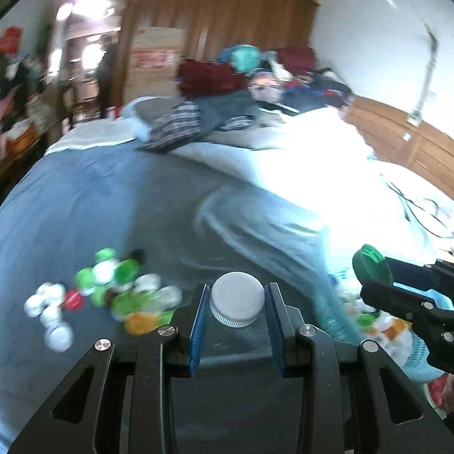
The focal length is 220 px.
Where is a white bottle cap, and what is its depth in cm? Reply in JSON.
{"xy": [237, 303], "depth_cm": 11.0}
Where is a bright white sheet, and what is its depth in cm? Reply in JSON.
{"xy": [321, 182], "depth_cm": 64.7}
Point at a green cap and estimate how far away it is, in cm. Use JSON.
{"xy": [372, 265], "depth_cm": 13.2}
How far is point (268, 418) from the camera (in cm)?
17.6
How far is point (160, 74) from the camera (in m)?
1.175
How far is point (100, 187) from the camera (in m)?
0.464
